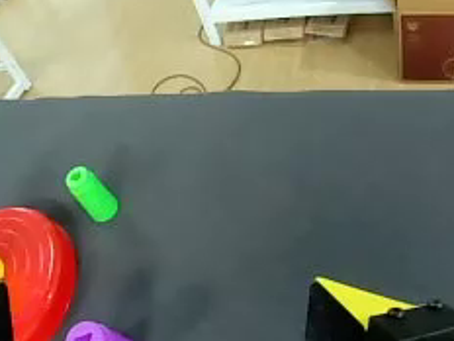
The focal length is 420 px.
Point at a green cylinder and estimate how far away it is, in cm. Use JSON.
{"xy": [85, 185], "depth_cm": 35.1}
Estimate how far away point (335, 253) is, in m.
0.28
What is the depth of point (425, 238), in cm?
25.7
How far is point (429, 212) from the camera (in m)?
0.27
